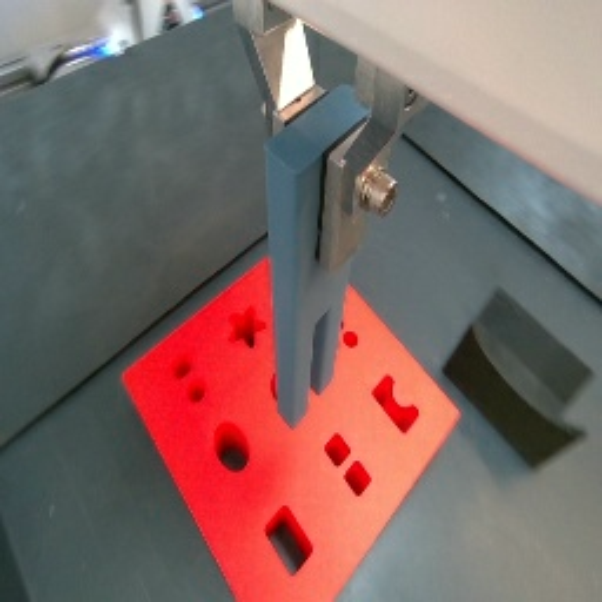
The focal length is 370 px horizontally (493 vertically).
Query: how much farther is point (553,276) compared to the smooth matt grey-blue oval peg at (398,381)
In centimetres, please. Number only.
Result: not in frame
Query: Give a pixel on the big flat red block, and its distance along the optical axis in centimetres.
Result: (259,506), 30.0 centimeters
Query: What depth does the camera see point (325,222) at (centimetres)? Number only.
Result: 13.7
Query: Which is more close to camera, point (309,95) or point (83,184)?
Result: point (309,95)
